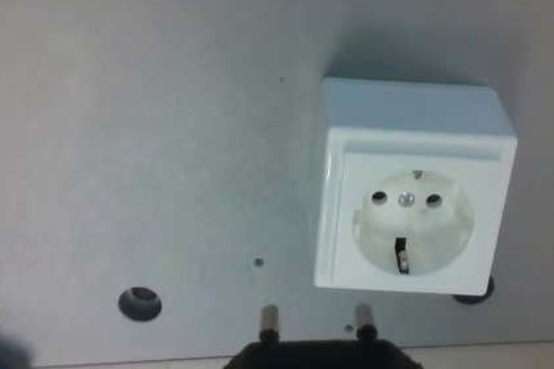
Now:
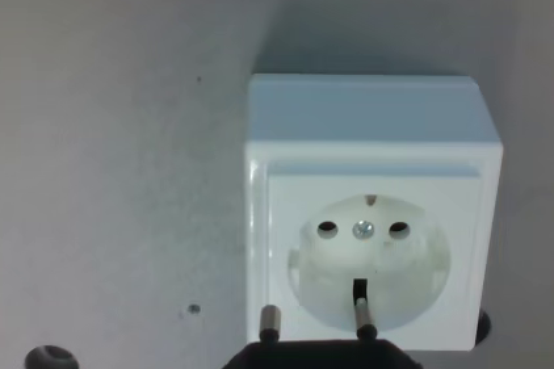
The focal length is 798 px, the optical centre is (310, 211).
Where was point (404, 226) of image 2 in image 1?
[438, 198]
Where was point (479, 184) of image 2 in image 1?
[499, 167]
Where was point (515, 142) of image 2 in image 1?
[525, 139]
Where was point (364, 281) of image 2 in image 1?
[404, 239]
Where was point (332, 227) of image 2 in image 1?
[383, 197]
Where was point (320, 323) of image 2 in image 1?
[373, 268]
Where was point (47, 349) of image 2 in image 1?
[137, 290]
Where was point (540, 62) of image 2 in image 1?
[545, 78]
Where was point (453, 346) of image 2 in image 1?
[470, 291]
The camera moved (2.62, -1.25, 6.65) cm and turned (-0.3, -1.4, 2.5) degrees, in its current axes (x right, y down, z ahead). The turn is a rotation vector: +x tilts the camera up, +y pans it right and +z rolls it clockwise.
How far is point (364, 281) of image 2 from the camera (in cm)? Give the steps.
Match in image 1: (404, 239)
Lens distortion: small
Corrected for the turn = (404, 239) rotated by (0.3, 1.4, -2.5) degrees = (425, 230)
Shift in x = 425 − 364 = 61 px
Pixels from centre = 425 − 310 = 115 px
Depth = (focal length × move right − pixels from centre × move ahead) ÷ shift = (798 × 2.62 − 115 × 6.65) ÷ 61 = (2090.76 − 764.75) ÷ 61 = 1326.01 ÷ 61 = 21.7 cm
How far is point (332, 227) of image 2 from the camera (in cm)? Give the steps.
Match in image 1: (383, 197)
Lens distortion: small
Corrected for the turn = (383, 197) rotated by (0.3, 1.4, -2.5) degrees = (402, 189)
Shift in x = 402 − 332 = 70 px
Pixels from centre = 402 − 310 = 92 px
Depth = (focal length × move right − pixels from centre × move ahead) ÷ shift = (798 × 2.62 − 92 × 6.65) ÷ 70 = (2090.76 − 611.8) ÷ 70 = 1478.96 ÷ 70 = 21.1 cm
